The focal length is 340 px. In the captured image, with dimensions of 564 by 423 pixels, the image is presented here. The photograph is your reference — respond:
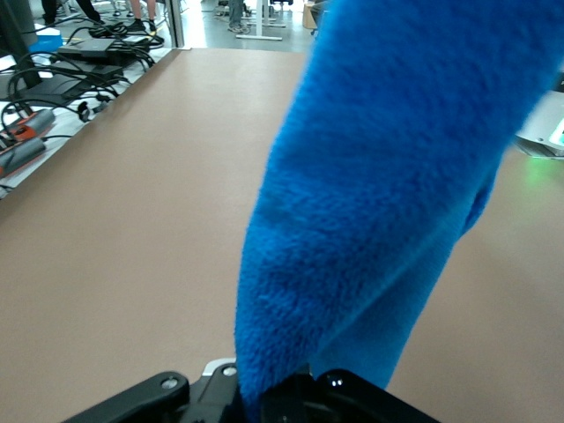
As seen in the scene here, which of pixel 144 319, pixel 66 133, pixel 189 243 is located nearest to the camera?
pixel 144 319

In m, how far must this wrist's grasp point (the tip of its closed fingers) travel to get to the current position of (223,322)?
0.215

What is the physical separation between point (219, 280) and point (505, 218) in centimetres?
44.7

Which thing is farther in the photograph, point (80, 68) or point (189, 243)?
point (80, 68)

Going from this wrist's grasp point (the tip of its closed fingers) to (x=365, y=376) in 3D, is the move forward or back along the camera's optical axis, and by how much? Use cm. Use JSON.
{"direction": "back", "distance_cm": 2.6}

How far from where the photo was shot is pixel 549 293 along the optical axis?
0.414m

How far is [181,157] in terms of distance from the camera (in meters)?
0.642

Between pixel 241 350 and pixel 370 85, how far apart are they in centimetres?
8.4

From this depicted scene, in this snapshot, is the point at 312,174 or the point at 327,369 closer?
the point at 312,174

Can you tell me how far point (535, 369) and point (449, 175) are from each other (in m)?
0.361

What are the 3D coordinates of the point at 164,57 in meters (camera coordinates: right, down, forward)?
(-0.430, -0.563, 1.212)

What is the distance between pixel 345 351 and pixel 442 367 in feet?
0.881

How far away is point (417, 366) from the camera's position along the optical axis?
0.334 m

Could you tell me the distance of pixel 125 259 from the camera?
430 mm

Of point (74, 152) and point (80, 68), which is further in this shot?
point (80, 68)

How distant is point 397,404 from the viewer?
98 millimetres

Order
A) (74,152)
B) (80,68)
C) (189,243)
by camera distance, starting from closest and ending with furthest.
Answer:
(189,243)
(74,152)
(80,68)

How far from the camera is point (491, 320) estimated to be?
1.248 ft

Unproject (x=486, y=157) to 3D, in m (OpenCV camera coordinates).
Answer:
(0.052, -0.015, 0.088)

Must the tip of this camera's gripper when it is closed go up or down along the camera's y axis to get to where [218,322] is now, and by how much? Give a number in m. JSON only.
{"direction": "down", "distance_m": 0.052}

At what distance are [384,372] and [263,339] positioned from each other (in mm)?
71

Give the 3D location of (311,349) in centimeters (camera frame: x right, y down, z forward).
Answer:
(0.8, 4.1, 10.4)

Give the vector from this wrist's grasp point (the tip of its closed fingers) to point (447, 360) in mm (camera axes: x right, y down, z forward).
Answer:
(173, 84, 176)

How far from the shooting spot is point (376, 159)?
0.288 ft

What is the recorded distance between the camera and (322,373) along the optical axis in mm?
123

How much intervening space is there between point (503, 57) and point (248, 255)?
8.2 centimetres

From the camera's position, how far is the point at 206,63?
1.183 metres
